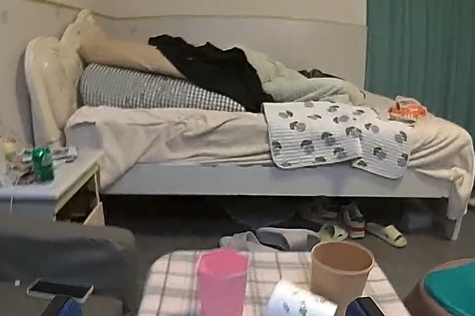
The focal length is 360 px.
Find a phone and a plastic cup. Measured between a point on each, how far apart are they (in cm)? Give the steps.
Phone: at (43, 288), depth ≈ 83.3 cm
Plastic cup: at (224, 270), depth ≈ 46.6 cm
Difference across the image ≈ 46.0 cm
Depth difference = 83.3 − 46.6 = 36.7 cm
Straight-line distance = √(difference across the image² + depth difference²) = √(46.0² + 36.7²) = 58.8 cm
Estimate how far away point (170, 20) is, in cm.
269.3
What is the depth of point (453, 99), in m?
2.847
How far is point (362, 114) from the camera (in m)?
1.579
